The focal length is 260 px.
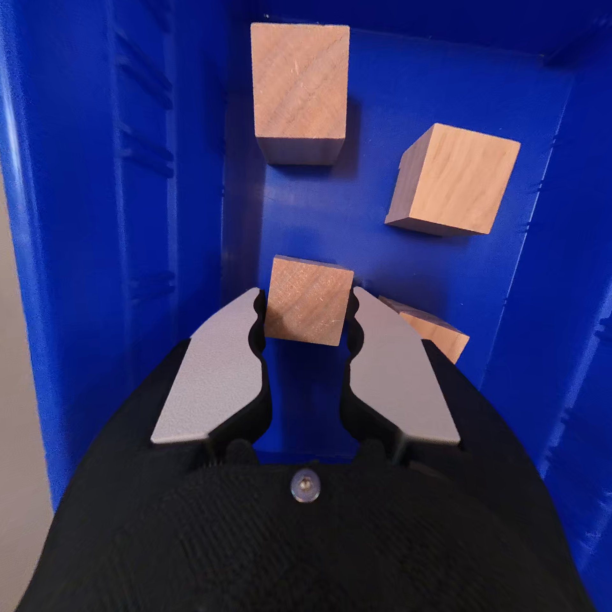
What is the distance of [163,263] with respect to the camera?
103 mm

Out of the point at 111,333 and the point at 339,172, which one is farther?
the point at 339,172

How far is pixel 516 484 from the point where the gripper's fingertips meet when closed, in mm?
111

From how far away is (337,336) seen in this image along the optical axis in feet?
0.420

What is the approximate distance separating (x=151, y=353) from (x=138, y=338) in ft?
0.036

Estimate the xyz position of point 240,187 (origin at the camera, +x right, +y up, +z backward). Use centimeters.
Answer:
(-3.8, 6.8, -14.8)

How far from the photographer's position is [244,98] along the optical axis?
13.8 centimetres

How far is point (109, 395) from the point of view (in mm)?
85

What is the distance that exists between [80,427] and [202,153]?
0.118 metres

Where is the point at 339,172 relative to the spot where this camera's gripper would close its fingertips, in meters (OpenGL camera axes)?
(0.019, 0.069, -0.002)

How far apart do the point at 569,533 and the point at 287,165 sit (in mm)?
233

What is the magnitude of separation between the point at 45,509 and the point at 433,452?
306 millimetres

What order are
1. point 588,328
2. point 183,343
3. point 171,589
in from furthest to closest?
point 588,328 > point 183,343 > point 171,589

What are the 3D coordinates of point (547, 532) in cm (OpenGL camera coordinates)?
(4.4, -4.1, -4.7)

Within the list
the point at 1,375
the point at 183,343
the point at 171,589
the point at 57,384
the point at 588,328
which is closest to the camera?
the point at 171,589

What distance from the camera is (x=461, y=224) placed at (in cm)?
11.7

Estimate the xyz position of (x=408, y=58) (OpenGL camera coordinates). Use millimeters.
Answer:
(53, 129, -134)

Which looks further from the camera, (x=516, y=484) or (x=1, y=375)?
(x=1, y=375)

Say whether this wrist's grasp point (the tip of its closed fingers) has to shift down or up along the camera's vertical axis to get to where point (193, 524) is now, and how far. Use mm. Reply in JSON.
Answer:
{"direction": "down", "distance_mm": 45}

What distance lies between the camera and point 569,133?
0.447ft

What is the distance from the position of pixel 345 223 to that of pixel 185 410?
12.8 cm

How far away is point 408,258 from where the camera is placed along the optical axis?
0.158m

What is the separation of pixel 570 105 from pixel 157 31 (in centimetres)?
19.8

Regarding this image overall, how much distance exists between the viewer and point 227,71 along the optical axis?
0.132m

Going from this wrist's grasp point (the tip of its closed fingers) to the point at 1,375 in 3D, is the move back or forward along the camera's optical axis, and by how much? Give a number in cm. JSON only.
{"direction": "forward", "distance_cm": 3.1}

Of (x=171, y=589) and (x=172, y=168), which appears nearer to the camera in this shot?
(x=171, y=589)

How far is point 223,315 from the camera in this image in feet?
0.344
